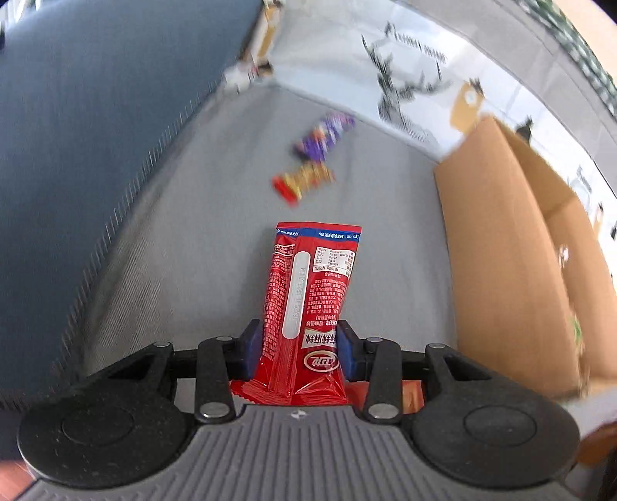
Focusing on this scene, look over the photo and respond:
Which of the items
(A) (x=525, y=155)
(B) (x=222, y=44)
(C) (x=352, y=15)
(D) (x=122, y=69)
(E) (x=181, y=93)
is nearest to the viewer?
(D) (x=122, y=69)

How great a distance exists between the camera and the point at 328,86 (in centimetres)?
41.0

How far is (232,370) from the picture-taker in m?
0.092

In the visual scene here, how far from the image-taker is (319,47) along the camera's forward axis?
0.403m

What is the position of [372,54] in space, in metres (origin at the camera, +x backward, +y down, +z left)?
(-0.403, -0.361, -0.127)

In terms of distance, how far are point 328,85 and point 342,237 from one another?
0.355 meters

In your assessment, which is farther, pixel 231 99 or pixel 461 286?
pixel 231 99

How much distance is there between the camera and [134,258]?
188mm

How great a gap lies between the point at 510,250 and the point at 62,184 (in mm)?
336

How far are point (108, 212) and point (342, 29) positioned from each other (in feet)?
1.583

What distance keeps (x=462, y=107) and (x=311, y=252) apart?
515mm

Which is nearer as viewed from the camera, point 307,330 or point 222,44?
point 307,330

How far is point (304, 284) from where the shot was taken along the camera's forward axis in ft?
0.535

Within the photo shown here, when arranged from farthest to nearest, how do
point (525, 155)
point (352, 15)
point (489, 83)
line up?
point (489, 83), point (352, 15), point (525, 155)

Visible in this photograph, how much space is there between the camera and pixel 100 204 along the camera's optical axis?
0.141 m

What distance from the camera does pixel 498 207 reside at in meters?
0.246

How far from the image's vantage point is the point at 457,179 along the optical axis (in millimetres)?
329

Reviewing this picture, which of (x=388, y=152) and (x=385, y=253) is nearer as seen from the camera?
(x=385, y=253)

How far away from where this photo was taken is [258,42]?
326 millimetres

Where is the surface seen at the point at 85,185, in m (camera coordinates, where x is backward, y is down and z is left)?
(-0.119, -0.040, 0.116)

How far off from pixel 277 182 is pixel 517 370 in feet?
0.916

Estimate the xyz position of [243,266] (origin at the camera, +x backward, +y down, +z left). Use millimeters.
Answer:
(-225, 6, 45)

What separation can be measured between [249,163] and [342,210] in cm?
10.7
